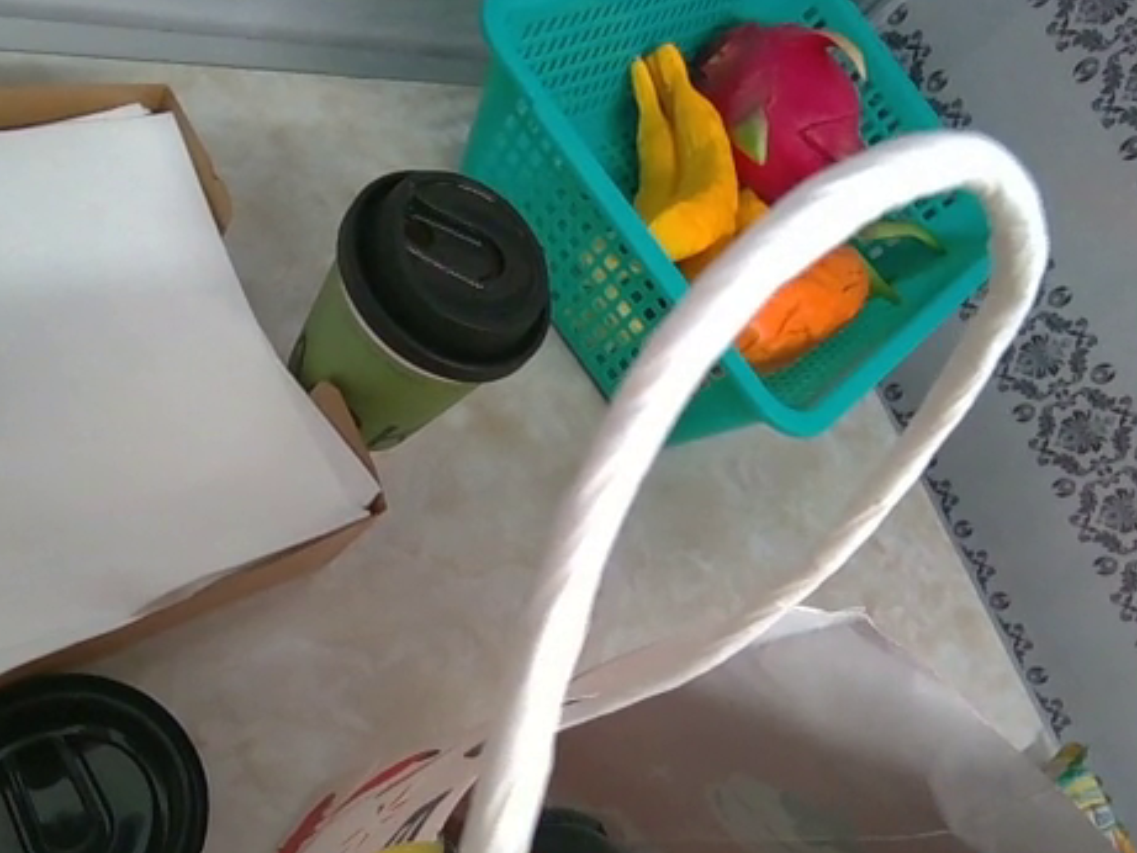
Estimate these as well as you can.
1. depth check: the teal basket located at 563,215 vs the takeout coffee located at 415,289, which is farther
teal basket
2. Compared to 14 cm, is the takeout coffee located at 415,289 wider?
no
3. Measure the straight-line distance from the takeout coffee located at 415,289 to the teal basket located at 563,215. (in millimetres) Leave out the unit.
173
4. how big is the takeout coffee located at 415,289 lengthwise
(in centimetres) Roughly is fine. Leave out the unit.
12
